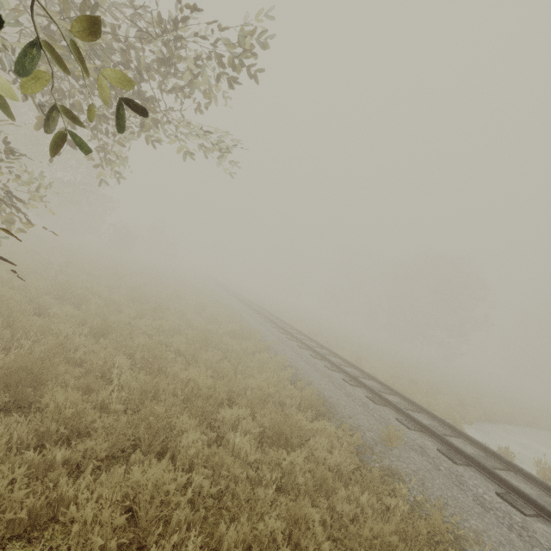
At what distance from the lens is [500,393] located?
26.2 m

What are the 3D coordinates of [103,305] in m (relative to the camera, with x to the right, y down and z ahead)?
(-5.99, 1.04, 9.60)

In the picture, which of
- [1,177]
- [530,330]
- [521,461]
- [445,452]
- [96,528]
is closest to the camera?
[96,528]

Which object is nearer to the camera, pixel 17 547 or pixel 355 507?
pixel 17 547

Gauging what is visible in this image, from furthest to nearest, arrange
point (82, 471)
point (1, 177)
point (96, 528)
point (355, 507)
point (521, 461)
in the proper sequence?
point (1, 177) > point (521, 461) > point (355, 507) > point (82, 471) > point (96, 528)

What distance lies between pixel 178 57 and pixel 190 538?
6643 millimetres

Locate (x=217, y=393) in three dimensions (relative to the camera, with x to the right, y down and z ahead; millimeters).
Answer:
(-1168, 2380, 5539)

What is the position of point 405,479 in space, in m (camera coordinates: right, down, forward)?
(2.34, 3.68, 4.98)

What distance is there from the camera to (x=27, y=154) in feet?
52.9

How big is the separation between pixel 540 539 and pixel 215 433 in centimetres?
538

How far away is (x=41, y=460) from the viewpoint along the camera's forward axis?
3.20 metres

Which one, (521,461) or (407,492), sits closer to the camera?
(407,492)

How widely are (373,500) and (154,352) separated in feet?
16.4

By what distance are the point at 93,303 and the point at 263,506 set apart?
8.81 meters

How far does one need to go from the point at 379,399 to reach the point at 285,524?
6252mm

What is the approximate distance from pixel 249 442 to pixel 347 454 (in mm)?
2054

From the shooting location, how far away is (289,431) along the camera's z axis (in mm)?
5066

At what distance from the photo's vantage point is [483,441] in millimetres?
11109

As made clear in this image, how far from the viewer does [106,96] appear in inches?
68.1

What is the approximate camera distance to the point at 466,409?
567 inches

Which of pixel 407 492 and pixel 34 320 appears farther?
pixel 34 320
